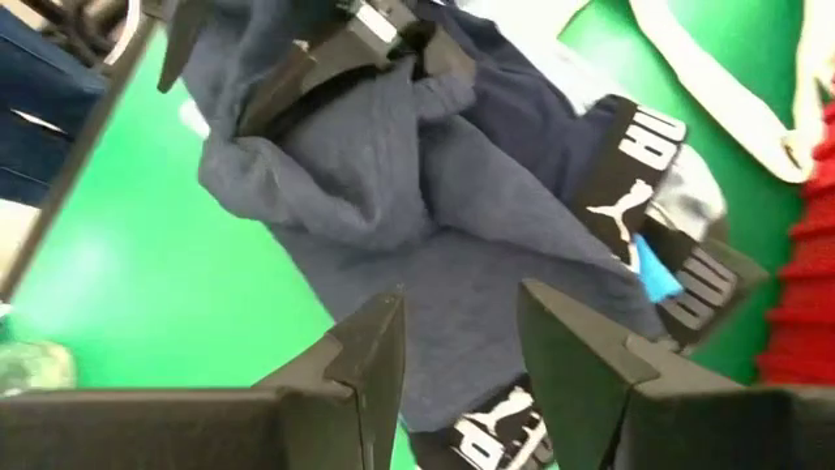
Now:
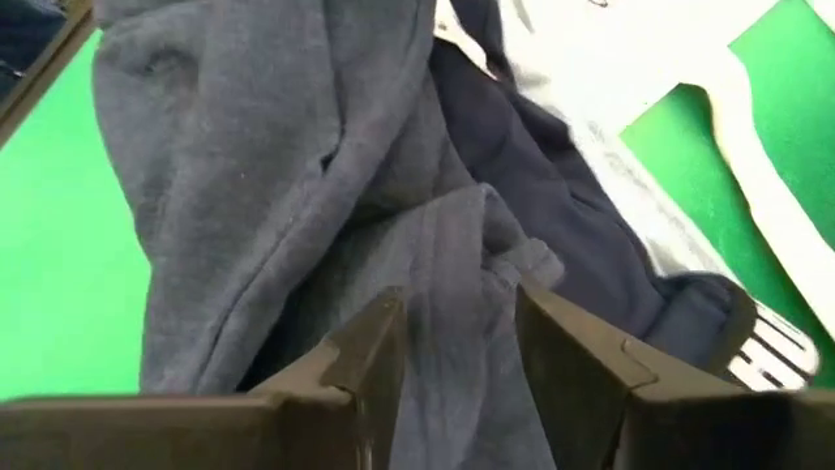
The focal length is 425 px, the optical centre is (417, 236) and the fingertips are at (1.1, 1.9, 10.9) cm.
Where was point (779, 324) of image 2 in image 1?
[657, 114]
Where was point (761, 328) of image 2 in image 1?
[641, 118]
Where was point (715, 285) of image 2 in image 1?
[609, 99]
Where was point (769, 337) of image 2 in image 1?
[646, 122]
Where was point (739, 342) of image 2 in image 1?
[623, 128]
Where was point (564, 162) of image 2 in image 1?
[498, 52]
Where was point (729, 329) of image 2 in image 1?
[616, 121]
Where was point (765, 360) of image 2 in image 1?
[646, 139]
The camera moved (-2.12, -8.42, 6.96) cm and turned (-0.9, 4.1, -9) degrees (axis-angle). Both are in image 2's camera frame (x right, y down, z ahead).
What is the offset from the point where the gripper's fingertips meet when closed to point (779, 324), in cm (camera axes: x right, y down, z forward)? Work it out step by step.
Same point in image 1: (657, 114)
Lens distortion: small
With the camera's turn undone = (657, 114) rotated by (0.9, -4.1, 9) degrees = (635, 147)
Parallax in y = 147 - 324 = -177 px
Pixels from centre = 147 - 236 = -89 px
Depth = (focal length * move down - pixels from centre * move ahead) / parallax = (425 * (-8.42) - (-89) * 6.96) / (-177) = (-3578.5 - (-619.44)) / (-177) = -2959.06 / (-177) = 16.7 cm
Right of the camera: about 14.4 cm
Down from the camera: about 3.5 cm
From the fingertips = (right, down, depth) - fingertips = (14.4, 3.5, 16.7) - (1.1, 1.9, 10.9) = (13.3, 1.6, 5.8) cm
Between the fingers? no
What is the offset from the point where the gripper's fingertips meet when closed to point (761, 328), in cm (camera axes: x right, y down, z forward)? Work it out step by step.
Same point in image 1: (641, 118)
Lens distortion: small
With the camera's turn undone = (641, 118) rotated by (0.9, -4.1, 9) degrees = (620, 148)
Parallax in y = 148 - 328 = -180 px
Pixels from centre = 148 - 236 = -88 px
Depth = (focal length * move down - pixels from centre * move ahead) / parallax = (425 * (-8.42) - (-88) * 6.96) / (-180) = (-3578.5 - (-612.48)) / (-180) = -2966.02 / (-180) = 16.5 cm
Right of the camera: about 13.6 cm
Down from the camera: about 3.6 cm
From the fingertips = (right, down, depth) - fingertips = (13.6, 3.6, 16.5) - (1.1, 1.9, 10.9) = (12.5, 1.7, 5.6) cm
Between the fingers? no
